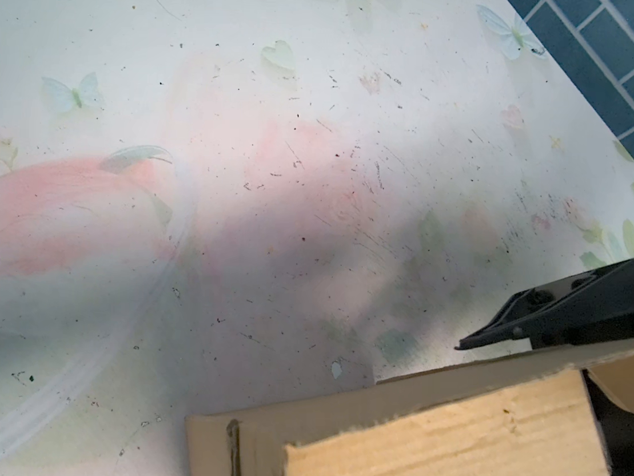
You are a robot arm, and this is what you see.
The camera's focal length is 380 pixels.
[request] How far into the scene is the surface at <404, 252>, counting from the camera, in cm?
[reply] 38.0
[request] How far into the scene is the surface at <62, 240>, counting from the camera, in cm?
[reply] 25.3
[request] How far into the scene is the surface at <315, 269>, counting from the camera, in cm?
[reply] 33.1
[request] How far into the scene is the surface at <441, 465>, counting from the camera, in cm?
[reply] 12.7
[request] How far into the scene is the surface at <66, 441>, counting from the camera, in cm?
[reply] 20.3
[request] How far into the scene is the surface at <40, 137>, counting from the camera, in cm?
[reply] 27.8
